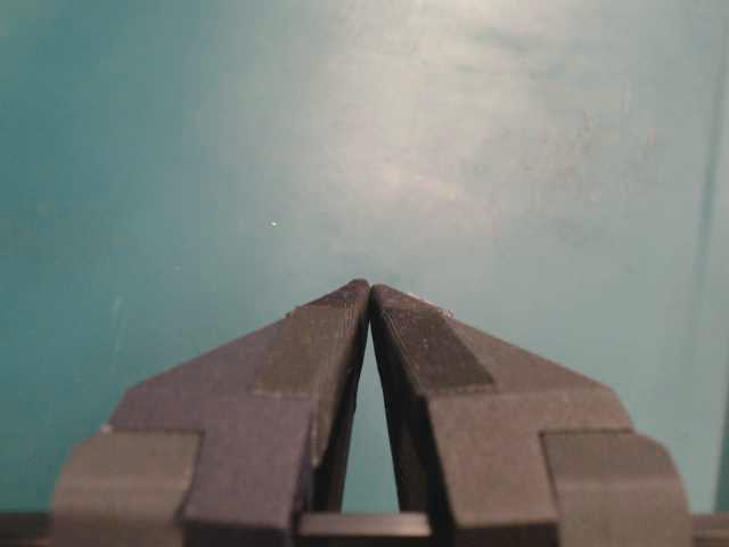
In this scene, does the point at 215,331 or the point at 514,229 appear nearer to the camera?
the point at 215,331

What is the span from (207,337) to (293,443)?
122mm

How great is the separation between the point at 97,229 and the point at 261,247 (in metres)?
0.048

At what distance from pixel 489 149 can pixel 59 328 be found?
14.3cm

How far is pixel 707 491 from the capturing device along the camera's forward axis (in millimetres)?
174

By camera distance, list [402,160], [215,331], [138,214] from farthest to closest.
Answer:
[402,160], [138,214], [215,331]

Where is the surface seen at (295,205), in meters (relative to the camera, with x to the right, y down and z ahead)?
(-0.017, -0.019, 0.219)

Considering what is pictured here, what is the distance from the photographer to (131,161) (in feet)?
0.744

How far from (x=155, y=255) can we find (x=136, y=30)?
107mm

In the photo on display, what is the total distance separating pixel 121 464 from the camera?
0.069 meters

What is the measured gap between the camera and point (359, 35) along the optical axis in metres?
0.273

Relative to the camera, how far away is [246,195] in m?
0.221

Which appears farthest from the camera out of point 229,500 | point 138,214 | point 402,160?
point 402,160

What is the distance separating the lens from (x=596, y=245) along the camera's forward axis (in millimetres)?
219

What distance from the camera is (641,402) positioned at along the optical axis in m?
0.187

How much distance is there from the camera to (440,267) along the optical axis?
0.687 ft

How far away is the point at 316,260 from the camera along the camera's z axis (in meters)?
0.207

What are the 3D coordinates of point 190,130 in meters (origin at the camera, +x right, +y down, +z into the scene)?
(-0.052, -0.045, 0.237)

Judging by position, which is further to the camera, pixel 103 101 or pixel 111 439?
pixel 103 101

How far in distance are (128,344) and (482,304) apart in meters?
0.096

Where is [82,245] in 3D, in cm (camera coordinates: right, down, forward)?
(-7.6, -0.7, 20.6)

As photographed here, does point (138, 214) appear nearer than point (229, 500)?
No
